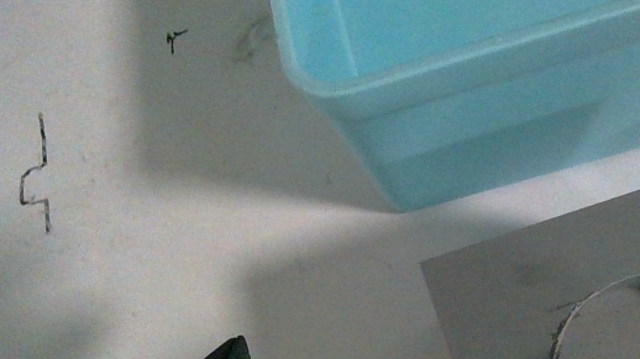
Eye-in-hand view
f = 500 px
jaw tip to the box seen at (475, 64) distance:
2.5 in
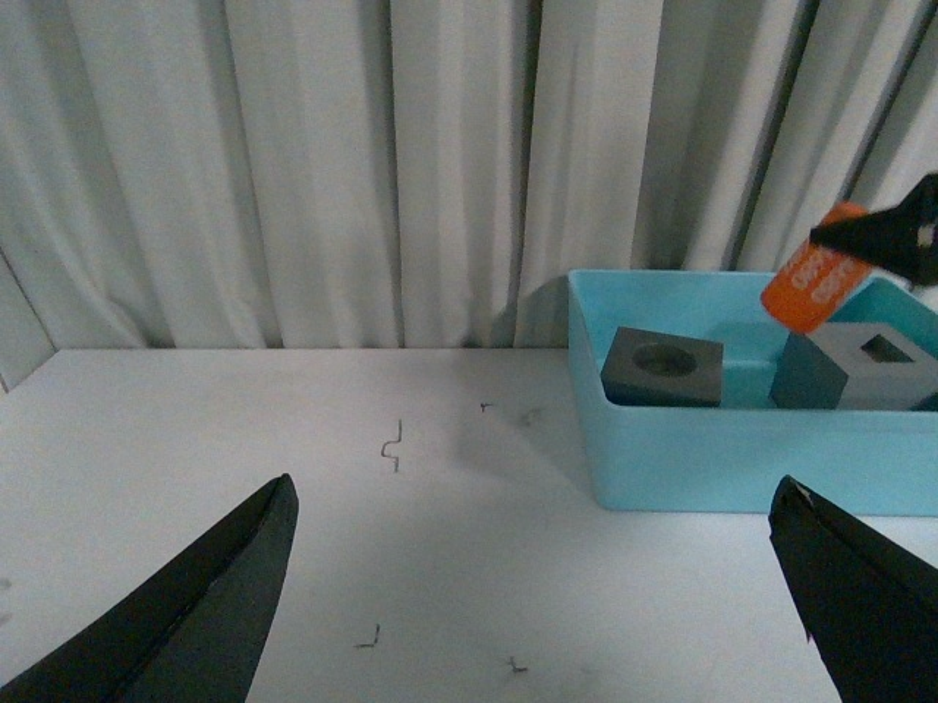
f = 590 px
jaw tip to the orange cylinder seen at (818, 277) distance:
12.9 in
